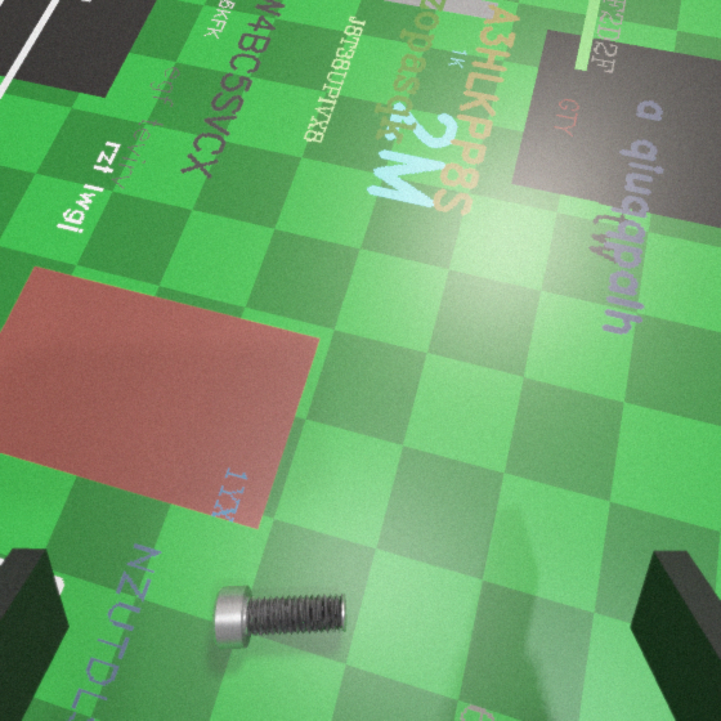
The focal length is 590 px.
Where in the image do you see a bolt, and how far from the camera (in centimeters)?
[272, 616], 12.4 centimeters

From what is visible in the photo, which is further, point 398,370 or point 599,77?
point 599,77

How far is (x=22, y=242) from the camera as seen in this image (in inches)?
6.59

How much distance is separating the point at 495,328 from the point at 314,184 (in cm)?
6.6

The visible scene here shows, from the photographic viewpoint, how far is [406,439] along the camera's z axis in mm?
145

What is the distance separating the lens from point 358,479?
0.466 feet

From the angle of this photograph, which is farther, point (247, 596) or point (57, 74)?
point (57, 74)

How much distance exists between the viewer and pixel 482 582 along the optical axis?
13.3 cm

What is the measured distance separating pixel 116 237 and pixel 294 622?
0.11 metres

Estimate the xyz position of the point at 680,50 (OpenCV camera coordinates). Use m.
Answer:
(0.098, -0.095, 0.182)

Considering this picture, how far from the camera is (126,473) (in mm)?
144

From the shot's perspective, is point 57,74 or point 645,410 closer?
point 645,410

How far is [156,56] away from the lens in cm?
18.9

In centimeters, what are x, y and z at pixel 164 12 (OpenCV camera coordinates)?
(-6.4, -11.4, 19.5)

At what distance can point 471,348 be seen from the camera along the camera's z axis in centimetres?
15.2

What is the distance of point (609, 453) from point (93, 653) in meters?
0.13

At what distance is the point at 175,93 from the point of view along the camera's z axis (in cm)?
18.3

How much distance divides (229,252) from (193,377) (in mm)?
37
